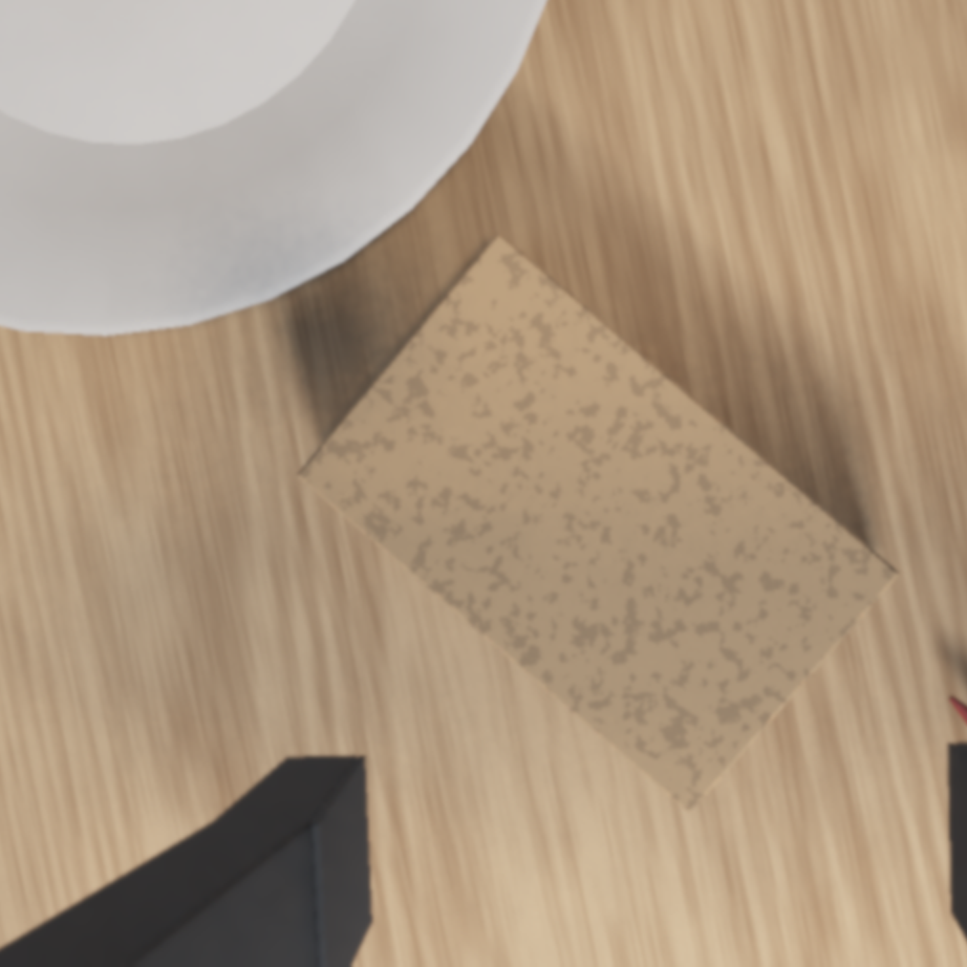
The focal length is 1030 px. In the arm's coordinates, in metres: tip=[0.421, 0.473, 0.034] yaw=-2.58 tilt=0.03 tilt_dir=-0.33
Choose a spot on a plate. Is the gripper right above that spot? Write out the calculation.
Plate: pixel (181, 63)
Going straight down, the gripper lands at: (657, 615)
Error right in the picture ≈ -0.118 m
Error up in the picture ≈ 0.141 m
Picture right, in the arm's axes = (cos(yaw), sin(yaw)) = (cos(-2.58), sin(-2.58)) = (-0.846, -0.533)
Picture up, in the arm's axes = (-sin(yaw), cos(yaw)) = (0.533, -0.846)
Move = error right · picture right + error up · picture up = -0.118 · (-0.846, -0.533) + 0.141 · (0.533, -0.846) = (0.175, -0.056) m
Goal = tip + move = (0.421, 0.473) + (0.175, -0.056) = (0.596, 0.417) m
Distance to move = √(0.175² + (-0.056)²) = 0.184 m
Lined up (within 0.02 m)? 0.184 ≥ 0.02, so no
